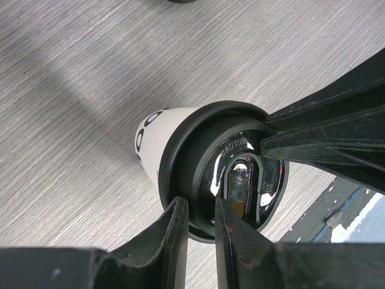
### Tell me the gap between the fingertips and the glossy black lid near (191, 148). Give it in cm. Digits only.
2.9

